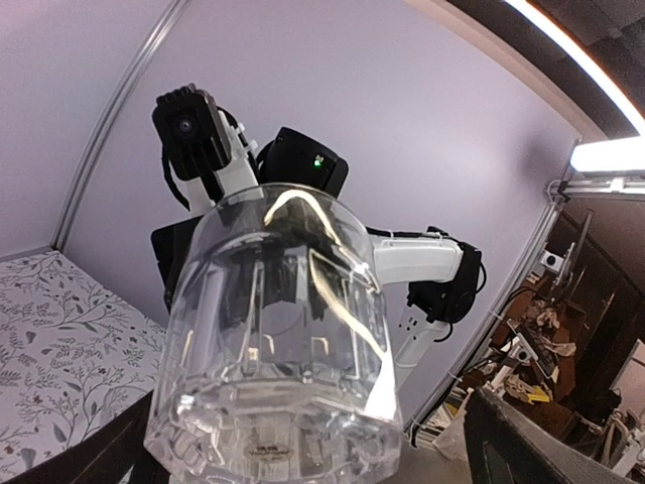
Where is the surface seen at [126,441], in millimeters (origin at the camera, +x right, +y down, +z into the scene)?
(-47, 50, 65)

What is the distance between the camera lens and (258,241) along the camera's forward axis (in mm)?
96

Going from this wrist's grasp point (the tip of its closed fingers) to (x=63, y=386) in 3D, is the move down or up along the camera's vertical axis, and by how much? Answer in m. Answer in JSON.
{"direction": "down", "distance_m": 0.161}

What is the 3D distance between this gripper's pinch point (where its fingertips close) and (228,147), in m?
0.156

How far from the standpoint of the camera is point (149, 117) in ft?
2.248

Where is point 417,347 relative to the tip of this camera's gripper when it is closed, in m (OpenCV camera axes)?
(0.152, 0.118, 0.406)

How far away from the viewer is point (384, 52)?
0.678m

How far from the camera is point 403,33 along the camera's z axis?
0.672 m

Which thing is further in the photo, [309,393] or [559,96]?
[559,96]

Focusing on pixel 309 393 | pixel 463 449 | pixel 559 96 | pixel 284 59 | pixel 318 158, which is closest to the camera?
pixel 309 393

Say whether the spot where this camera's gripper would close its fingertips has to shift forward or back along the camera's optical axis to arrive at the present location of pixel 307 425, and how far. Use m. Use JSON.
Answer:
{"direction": "back", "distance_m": 0.029}

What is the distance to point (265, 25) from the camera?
2.190 ft

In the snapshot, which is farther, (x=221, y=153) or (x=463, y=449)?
(x=463, y=449)

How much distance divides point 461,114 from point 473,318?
47.4 centimetres

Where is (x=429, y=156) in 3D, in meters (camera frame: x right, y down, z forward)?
(0.239, -0.174, 0.704)

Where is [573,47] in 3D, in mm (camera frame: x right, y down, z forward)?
(1468, -1092, 1394)

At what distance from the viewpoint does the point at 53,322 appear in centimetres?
46.3

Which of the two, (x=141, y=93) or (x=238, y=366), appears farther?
(x=141, y=93)

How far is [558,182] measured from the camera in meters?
0.678

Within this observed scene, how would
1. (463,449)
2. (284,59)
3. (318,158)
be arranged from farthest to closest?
(463,449), (284,59), (318,158)

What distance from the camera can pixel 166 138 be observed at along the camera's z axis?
179 millimetres

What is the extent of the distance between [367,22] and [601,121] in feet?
8.046

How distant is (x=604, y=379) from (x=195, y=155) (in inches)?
176.47

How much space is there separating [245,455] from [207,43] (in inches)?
32.00

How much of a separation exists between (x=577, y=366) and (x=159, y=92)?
4845mm

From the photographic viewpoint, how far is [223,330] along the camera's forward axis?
0.074 meters
